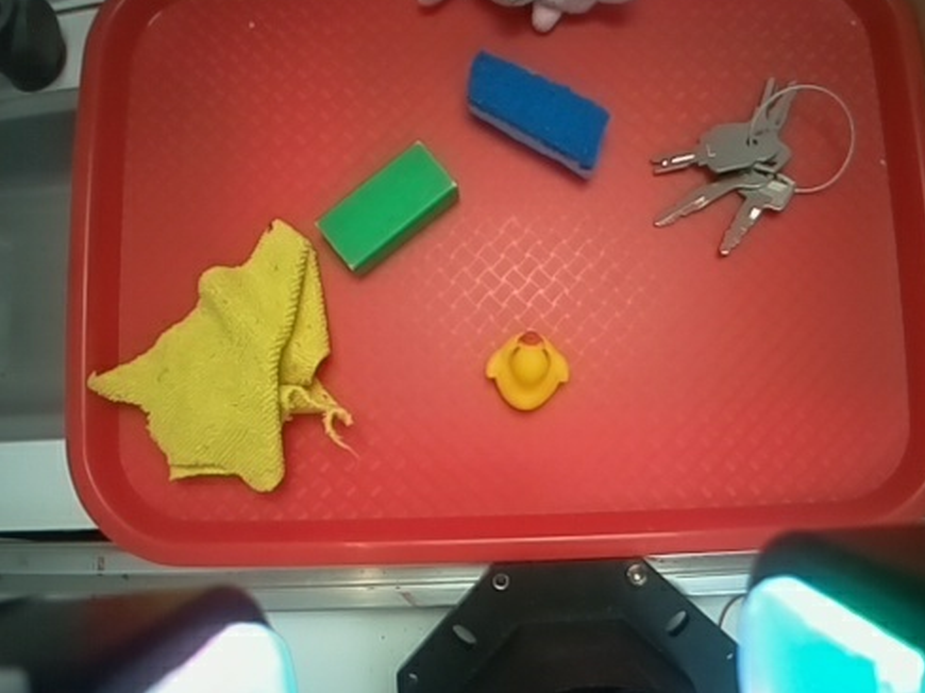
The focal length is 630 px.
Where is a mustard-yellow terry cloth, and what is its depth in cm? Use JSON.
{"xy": [225, 369], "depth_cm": 25.5}
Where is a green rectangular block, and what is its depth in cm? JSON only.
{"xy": [386, 208], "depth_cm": 26.7}
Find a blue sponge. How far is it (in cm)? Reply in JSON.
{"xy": [538, 112], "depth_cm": 27.4}
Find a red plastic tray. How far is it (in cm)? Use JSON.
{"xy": [706, 452], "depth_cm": 27.8}
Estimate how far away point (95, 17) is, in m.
0.27
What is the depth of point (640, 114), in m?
0.29
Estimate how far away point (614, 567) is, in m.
0.26
